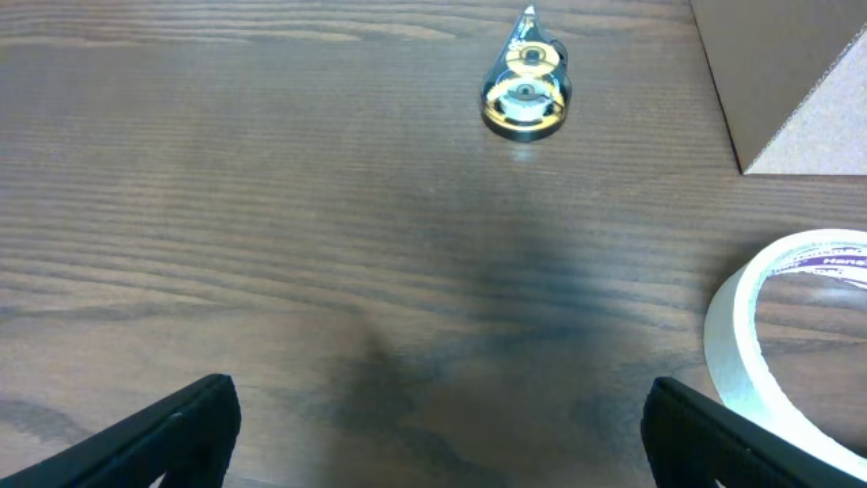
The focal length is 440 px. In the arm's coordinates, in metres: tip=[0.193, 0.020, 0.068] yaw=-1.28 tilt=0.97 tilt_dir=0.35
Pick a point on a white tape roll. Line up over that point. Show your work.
White tape roll: at (827, 251)
Where the gripper would land: (453, 437)
Gap right in the picture ≈ 0.145 m
Gap up in the picture ≈ 0.063 m
Picture right, in the arm's axes = (cos(yaw), sin(yaw)) = (cos(-1.28), sin(-1.28)) = (0.287, -0.958)
Picture up, in the arm's axes = (-sin(yaw), cos(yaw)) = (0.958, 0.287)
Move = gap right × picture right + gap up × picture up = 0.145 × (0.287, -0.958) + 0.063 × (0.958, 0.287) = (0.102, -0.121) m
New position = tip + move = (0.193, 0.020) + (0.102, -0.121) = (0.295, -0.101) m
Distance to move = √(0.102² + (-0.121)²) = 0.158 m
Already lined up (within 0.02 m)? 0.158 ≥ 0.02, so no
